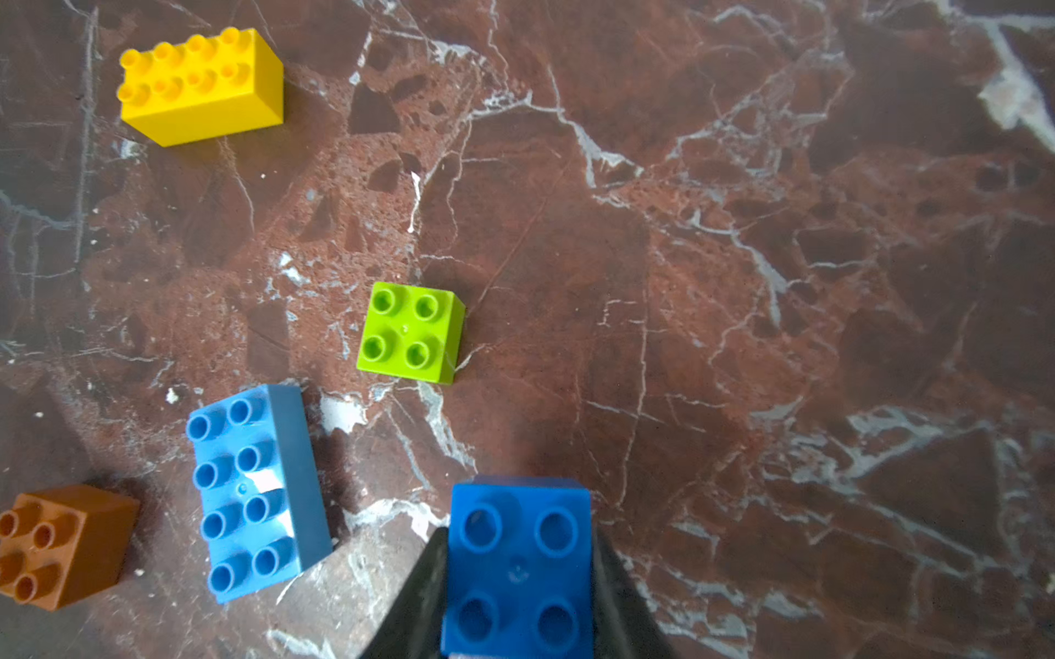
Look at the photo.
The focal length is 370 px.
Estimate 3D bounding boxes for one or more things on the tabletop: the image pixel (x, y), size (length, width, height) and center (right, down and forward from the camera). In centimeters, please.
1. light blue toy brick: [264, 523], [6.2, 3.6, 2.2], [-10.0, 5.5, 13.7] cm

